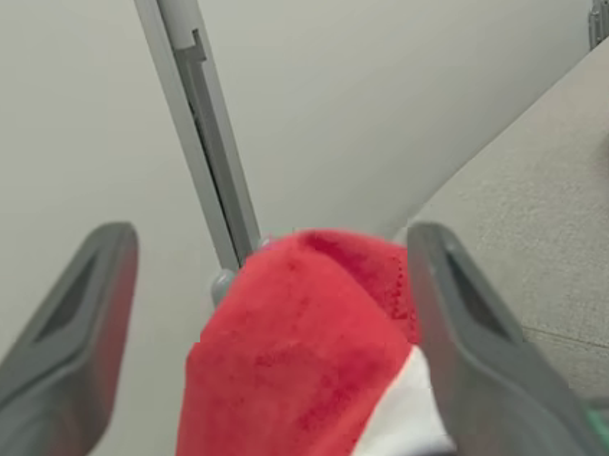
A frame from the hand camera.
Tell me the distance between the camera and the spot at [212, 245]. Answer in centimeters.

78.2

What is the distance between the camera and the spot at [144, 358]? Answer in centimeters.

72.7

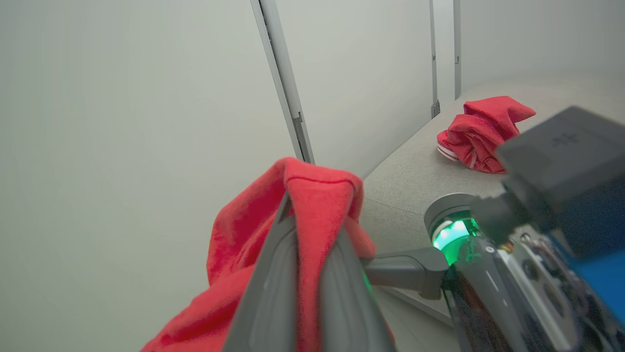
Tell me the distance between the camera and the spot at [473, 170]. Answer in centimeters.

47.7

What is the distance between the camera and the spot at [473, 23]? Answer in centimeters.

115.2

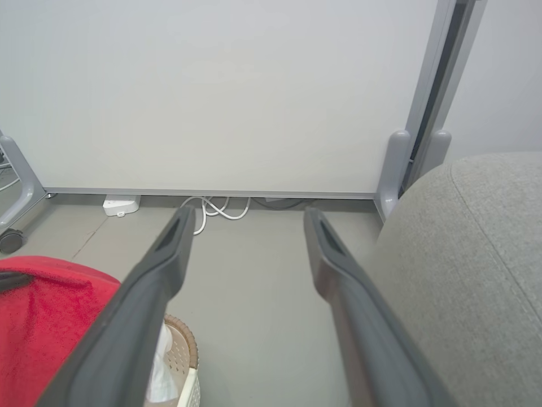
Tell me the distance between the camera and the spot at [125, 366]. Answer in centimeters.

5.4

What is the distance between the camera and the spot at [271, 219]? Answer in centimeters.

74.2

